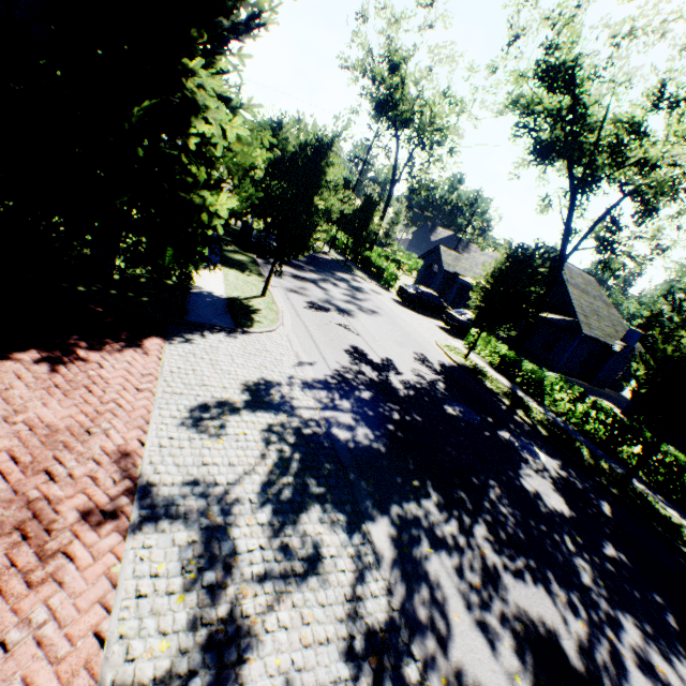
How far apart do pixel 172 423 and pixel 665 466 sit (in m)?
15.7

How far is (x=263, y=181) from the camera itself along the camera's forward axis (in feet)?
39.3

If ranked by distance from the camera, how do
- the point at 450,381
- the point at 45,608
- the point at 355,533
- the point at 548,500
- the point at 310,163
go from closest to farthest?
1. the point at 45,608
2. the point at 355,533
3. the point at 548,500
4. the point at 310,163
5. the point at 450,381

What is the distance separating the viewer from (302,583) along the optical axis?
4137 millimetres

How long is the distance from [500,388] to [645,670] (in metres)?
10.8

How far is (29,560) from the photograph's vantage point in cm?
329

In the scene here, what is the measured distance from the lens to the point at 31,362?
5371mm

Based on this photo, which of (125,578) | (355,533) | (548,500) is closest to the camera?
(125,578)

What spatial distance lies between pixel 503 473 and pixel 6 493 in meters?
9.36

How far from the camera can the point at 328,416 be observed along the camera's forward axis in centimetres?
777

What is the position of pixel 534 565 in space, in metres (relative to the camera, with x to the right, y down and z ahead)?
(3.43, 3.98, 6.14)

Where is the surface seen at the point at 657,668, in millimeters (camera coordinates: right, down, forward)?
(4776, 4939, 5207)

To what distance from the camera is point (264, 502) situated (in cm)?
497

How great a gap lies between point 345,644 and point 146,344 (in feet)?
21.2

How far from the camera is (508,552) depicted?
6.17m

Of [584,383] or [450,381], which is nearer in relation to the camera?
[450,381]

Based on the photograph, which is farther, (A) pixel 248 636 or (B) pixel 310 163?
(B) pixel 310 163

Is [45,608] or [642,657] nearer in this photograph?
[45,608]

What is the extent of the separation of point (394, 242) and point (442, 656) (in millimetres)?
66972

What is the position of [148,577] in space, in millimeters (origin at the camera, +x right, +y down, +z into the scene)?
(-2051, 2469, 3615)

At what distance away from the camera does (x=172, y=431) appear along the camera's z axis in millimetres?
5527

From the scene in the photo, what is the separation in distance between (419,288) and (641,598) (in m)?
20.8

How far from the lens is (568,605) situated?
562 cm
